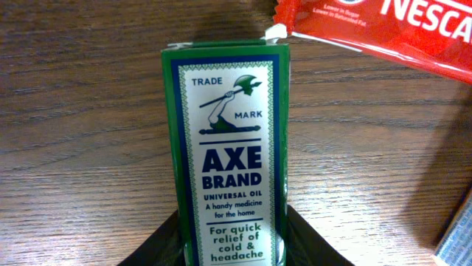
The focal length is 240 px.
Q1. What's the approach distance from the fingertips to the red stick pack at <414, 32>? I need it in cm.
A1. 1.4 centimeters

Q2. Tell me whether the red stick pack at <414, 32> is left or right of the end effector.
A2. right

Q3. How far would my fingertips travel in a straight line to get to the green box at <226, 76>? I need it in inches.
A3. 2.3 inches

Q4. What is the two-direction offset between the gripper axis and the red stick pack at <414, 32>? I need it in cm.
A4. 5.9 centimeters to the right, then 6.8 centimeters up

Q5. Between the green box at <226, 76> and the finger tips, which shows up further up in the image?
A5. the green box at <226, 76>

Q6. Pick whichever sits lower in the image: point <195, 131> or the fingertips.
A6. the fingertips

